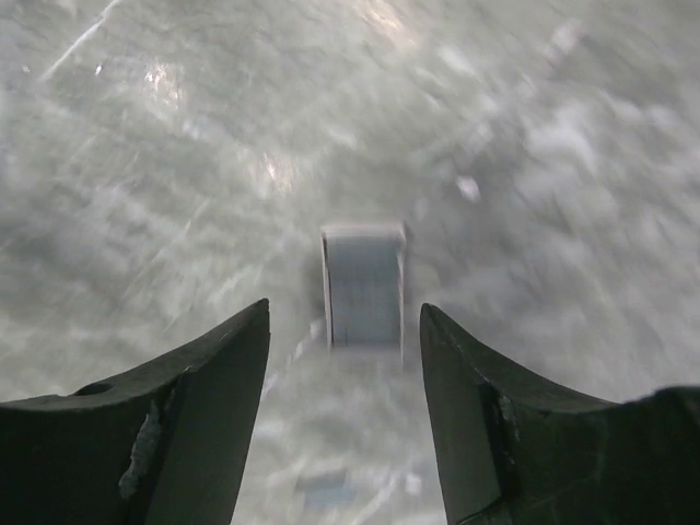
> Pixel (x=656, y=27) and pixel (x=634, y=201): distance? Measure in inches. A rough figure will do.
Best guess: 2 in.
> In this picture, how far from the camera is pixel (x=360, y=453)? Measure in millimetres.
It's about 203 mm away.
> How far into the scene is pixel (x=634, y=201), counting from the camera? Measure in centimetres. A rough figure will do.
Somewhere near 15 cm.
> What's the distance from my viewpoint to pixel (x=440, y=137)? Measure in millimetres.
Looks like 152 mm.
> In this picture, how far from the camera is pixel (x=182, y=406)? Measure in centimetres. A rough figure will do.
The camera is 8 cm from pixel (x=182, y=406).
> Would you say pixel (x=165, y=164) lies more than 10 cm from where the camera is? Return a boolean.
true
